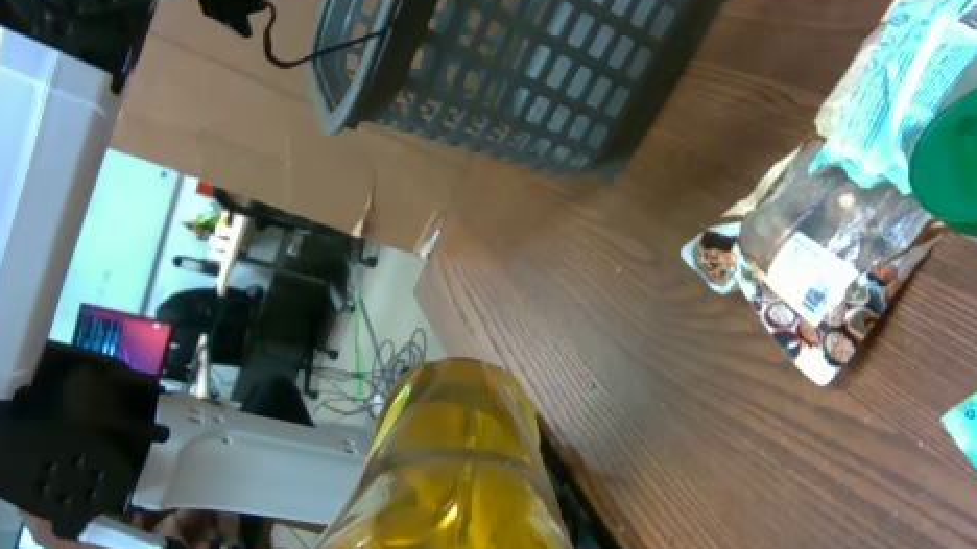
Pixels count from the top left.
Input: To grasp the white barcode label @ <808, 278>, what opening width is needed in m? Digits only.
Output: 0.049
